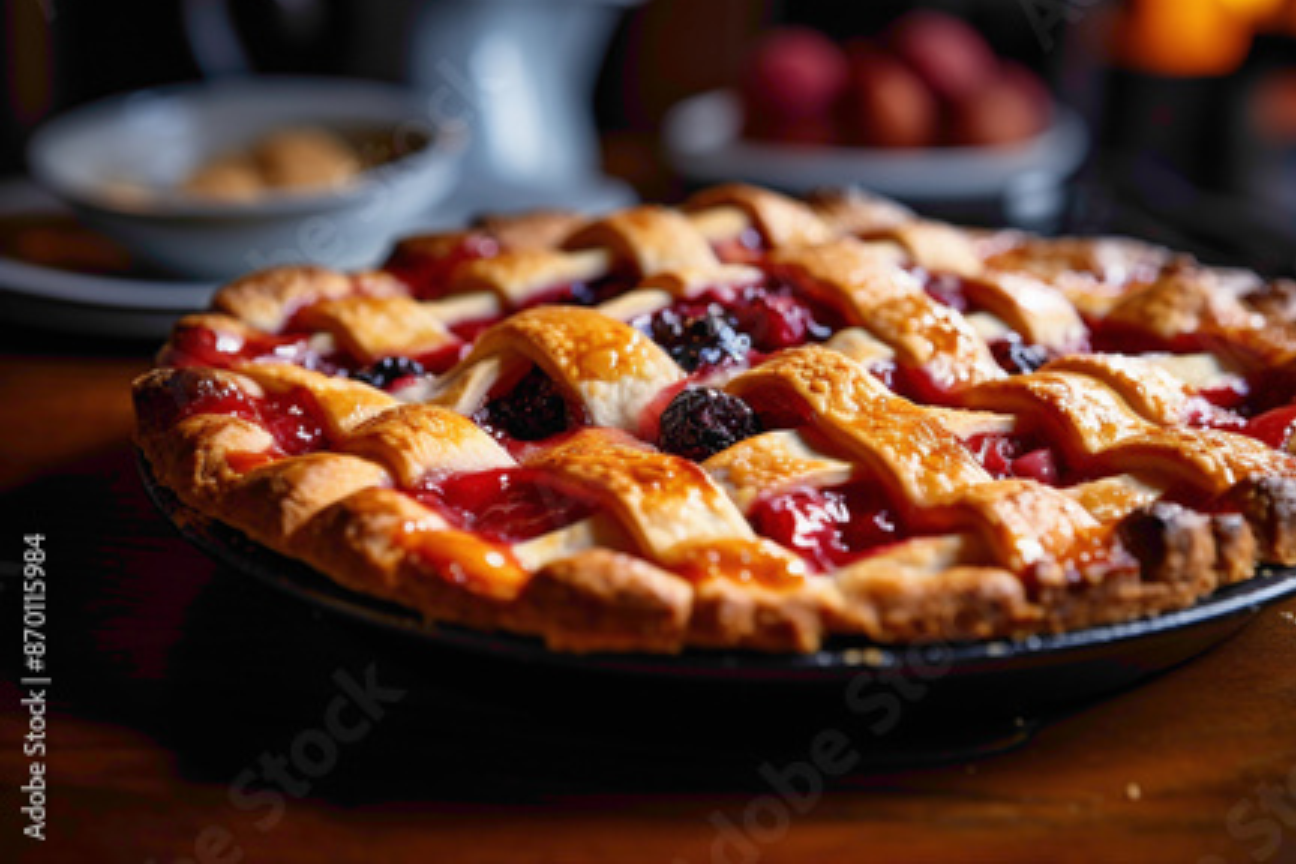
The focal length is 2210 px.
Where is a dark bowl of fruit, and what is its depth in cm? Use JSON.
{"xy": [889, 124], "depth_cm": 82.0}
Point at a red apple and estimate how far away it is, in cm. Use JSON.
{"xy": [943, 52], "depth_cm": 84.3}
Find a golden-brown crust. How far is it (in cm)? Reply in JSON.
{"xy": [829, 403], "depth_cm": 48.9}
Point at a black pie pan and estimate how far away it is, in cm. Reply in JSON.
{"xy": [826, 679], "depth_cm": 42.5}
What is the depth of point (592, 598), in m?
0.429
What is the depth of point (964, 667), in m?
0.429
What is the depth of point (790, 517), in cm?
46.3
